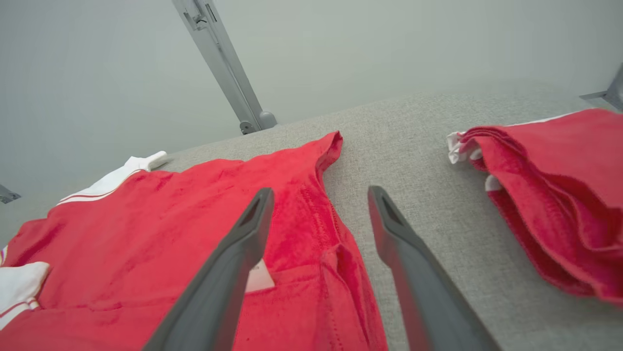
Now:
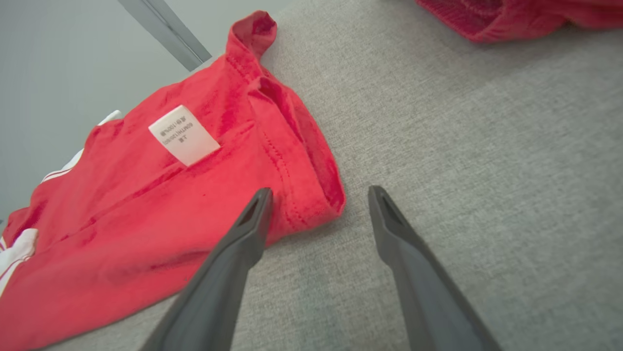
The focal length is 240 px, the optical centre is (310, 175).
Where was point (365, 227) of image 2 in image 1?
out of view
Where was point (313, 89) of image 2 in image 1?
[374, 246]
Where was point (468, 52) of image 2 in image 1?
[533, 280]
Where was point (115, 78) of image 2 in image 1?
[166, 103]
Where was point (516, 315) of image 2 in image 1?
out of view
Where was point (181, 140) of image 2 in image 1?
hidden
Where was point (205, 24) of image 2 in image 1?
[264, 83]
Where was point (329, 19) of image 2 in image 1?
[396, 162]
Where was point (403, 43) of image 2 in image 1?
[470, 235]
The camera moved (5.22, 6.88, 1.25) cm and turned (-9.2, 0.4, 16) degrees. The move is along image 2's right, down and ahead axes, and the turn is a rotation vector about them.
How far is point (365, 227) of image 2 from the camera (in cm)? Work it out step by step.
Same point in image 1: out of view, so can't triangulate
Depth by eye ≈ 10.7 cm
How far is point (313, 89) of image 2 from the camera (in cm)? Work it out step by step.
Same point in image 1: (374, 246)
Lens distortion: small
With the camera's turn undone = (374, 246) rotated by (9.2, -0.4, -16) degrees = (382, 187)
Shift in y = 187 - 89 = 98 px
Pixels from centre = 187 - 175 = 12 px
Depth = (focal length * move down - pixels from centre * move ahead) / shift = (240 * 6.88 - 12 * 1.25) / 98 = (1651.2 - 15) / 98 = 1636.2 / 98 = 16.7 cm
